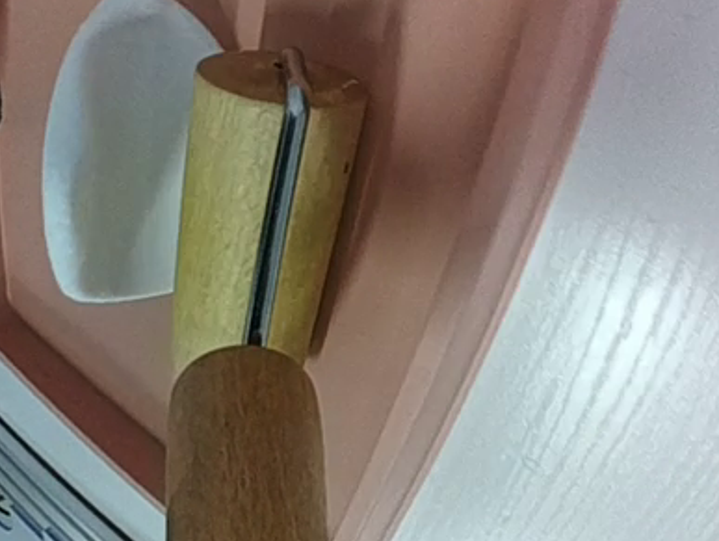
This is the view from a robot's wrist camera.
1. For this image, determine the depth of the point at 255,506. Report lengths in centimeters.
~8.8 centimeters
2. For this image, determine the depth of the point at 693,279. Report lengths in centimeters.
~13.2 centimeters
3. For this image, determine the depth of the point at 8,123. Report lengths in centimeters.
~23.8 centimeters
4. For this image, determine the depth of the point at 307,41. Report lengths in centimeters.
~15.3 centimeters
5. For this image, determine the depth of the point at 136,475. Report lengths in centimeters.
~25.8 centimeters
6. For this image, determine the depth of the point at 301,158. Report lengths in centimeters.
~13.6 centimeters
